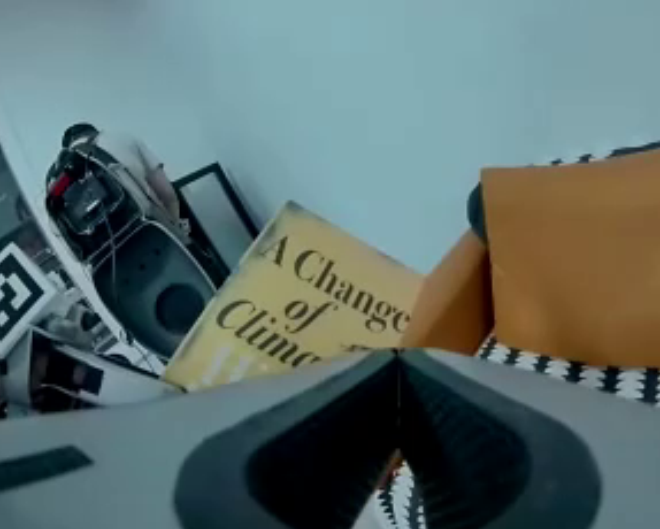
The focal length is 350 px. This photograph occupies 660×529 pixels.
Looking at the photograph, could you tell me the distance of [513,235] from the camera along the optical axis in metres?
0.572

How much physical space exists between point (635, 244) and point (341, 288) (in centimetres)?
41.4

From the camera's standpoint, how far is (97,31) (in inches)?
60.10

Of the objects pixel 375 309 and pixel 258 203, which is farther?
pixel 258 203

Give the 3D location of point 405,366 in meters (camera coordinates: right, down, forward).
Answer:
(0.022, 0.032, 0.108)

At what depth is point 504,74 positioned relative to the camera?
0.564 metres

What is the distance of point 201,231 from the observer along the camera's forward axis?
1.647 metres

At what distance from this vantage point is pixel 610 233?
40.5cm

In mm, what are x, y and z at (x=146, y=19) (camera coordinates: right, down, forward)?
(-1037, -1187, 1482)

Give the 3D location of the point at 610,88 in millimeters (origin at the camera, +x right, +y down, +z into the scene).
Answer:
(498, -293, 434)

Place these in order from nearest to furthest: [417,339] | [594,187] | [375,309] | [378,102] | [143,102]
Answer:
[375,309] < [594,187] < [417,339] < [378,102] < [143,102]

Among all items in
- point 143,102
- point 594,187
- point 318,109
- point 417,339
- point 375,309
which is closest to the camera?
point 375,309

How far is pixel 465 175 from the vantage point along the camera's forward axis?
0.809m

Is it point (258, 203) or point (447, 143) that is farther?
point (258, 203)

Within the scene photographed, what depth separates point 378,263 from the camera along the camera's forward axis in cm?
31.8

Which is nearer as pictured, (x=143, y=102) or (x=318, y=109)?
(x=318, y=109)

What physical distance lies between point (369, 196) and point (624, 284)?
833 mm

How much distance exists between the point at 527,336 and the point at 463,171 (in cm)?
43.4

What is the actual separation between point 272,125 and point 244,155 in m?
0.342

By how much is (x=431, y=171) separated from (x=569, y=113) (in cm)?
40.3

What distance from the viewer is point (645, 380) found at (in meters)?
0.403

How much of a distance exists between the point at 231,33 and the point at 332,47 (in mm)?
513

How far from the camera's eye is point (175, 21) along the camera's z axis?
129.8cm
